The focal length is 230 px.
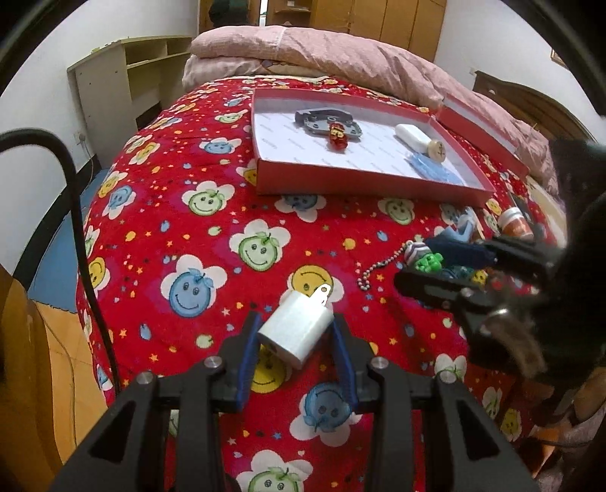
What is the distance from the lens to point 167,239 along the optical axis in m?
0.14

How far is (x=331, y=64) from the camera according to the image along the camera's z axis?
539mm

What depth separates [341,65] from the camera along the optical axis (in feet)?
1.78

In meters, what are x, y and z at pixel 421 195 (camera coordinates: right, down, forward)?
(0.121, -0.059, 0.189)

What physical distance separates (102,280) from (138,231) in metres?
0.05

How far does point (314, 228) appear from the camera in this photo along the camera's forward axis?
0.539ft

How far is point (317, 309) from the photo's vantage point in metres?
0.11

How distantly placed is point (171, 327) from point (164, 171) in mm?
140

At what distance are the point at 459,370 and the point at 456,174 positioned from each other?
0.839ft

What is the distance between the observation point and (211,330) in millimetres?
118

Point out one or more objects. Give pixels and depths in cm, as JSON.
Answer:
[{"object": "small charger plug", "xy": [297, 333], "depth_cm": 10.0}, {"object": "red smiley-print bedspread", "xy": [197, 235], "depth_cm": 14.7}]

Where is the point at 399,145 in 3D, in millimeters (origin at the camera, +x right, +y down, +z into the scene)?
(136, -145, 249)

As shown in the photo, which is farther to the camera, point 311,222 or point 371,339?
point 311,222

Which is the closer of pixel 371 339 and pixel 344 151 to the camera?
pixel 371 339

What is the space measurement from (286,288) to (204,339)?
57 millimetres

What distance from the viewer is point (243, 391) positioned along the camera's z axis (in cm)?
7.0

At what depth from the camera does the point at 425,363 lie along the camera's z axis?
0.12 meters
